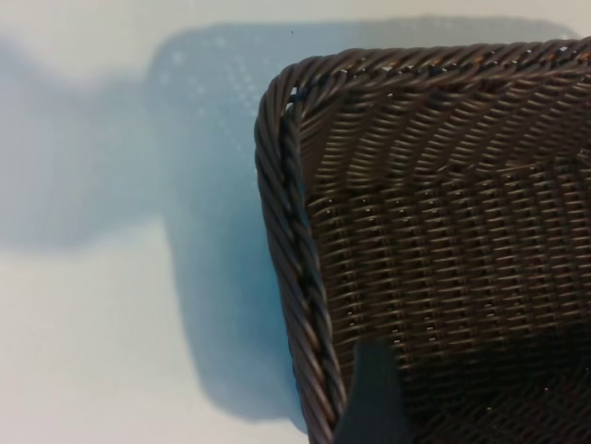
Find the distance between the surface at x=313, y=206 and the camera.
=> 0.194 m
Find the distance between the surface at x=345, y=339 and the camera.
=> 0.194 m
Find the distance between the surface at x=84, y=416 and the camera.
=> 0.183 m
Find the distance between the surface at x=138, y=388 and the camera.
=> 0.189 m
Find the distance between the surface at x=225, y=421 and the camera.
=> 0.199 m
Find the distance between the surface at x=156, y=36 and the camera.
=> 0.196 m
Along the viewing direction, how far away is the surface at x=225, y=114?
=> 0.203 m
